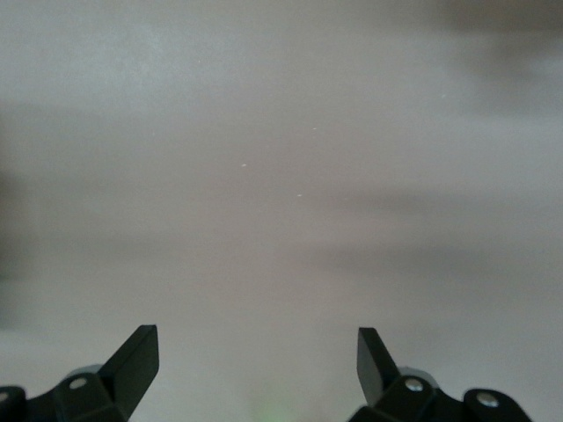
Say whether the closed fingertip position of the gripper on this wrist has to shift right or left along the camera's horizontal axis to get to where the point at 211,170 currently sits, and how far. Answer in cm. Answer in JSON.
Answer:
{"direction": "left", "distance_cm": 9.0}

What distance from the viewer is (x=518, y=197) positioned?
0.483 m

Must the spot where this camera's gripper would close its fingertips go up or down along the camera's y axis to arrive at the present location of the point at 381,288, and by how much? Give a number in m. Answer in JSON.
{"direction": "down", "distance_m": 0.058}

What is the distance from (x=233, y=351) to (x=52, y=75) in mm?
481

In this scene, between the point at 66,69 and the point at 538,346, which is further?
the point at 538,346

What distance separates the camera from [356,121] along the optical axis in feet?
1.501

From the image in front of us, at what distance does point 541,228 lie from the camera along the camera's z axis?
1.621 ft

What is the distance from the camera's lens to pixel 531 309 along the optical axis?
1.737 ft

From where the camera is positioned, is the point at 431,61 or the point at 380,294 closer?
the point at 431,61

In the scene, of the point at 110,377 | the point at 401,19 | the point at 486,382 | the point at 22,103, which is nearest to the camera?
the point at 110,377

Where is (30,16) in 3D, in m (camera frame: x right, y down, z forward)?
(-0.320, -0.248, 0.427)

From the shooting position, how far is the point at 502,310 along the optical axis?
1.743 ft

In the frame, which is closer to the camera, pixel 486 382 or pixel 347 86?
pixel 347 86

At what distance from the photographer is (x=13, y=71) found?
0.445 meters

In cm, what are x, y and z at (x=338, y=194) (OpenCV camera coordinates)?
(7.8, -2.5, 48.5)

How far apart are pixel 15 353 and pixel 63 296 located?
0.148 meters

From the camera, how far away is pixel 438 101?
1.474ft

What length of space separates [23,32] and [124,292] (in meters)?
0.379

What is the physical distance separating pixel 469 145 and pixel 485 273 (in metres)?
0.199

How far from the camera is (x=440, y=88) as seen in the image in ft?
1.459

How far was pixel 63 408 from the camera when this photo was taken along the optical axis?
98mm

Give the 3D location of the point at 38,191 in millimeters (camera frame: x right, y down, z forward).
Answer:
(-357, -31, 490)

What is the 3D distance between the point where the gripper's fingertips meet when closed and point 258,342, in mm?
420

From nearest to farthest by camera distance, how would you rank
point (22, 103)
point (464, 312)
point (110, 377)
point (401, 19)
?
point (110, 377) → point (401, 19) → point (22, 103) → point (464, 312)

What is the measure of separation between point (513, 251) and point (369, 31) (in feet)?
1.242

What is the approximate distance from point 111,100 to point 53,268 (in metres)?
0.278

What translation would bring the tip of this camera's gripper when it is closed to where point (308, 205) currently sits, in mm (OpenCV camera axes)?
(46, -70, 326)
